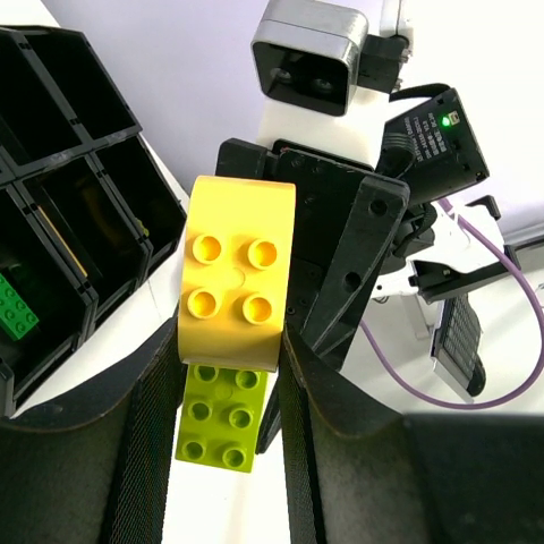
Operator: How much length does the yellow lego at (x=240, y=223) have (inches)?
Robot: 2.3 inches
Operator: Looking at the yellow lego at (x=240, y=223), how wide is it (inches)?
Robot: 1.2 inches
